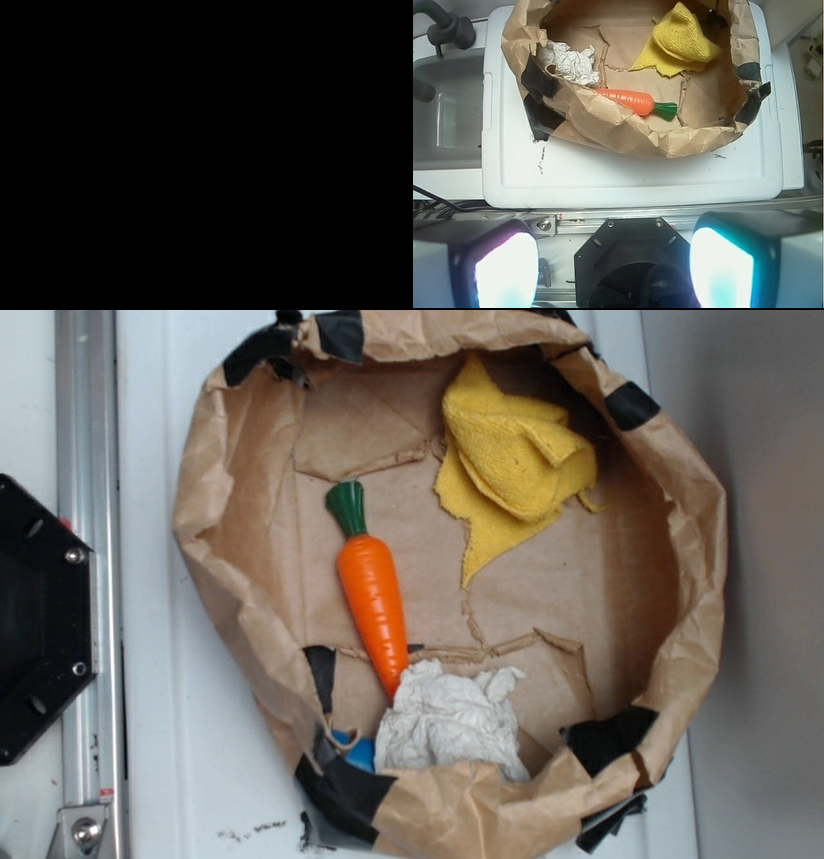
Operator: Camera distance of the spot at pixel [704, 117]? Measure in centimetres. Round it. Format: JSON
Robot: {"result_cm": 28}
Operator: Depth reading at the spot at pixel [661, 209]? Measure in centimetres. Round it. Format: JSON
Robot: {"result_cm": 28}
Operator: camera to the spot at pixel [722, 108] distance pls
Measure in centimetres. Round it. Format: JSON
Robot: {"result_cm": 28}
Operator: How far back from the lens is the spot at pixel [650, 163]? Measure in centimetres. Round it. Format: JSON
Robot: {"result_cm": 28}
